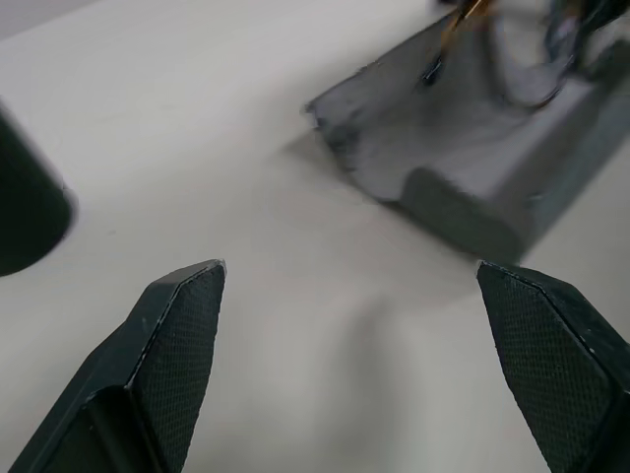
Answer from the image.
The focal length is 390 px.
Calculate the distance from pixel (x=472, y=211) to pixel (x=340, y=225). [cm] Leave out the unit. 5.9
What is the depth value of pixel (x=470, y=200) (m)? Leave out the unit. 0.147
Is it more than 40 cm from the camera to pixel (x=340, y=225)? no
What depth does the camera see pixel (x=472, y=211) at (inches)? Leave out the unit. 5.9
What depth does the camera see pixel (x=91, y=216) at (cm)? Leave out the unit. 20.7
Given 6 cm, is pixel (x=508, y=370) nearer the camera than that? no
